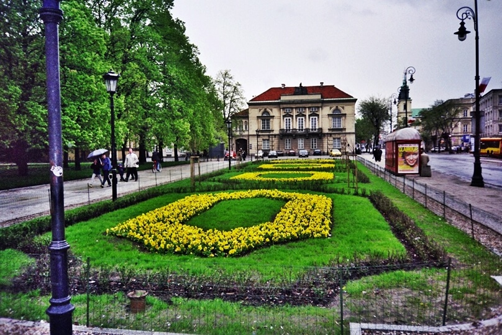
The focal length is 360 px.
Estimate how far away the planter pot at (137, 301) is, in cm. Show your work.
Opposite edges: (136, 290), (136, 313)
Real size: about 33.2 cm
Size in pixels = 313 - 290 = 23 px
Depth = focal length * real size / size in pixels = 360 * 33.2 / 23 = 519.7 cm
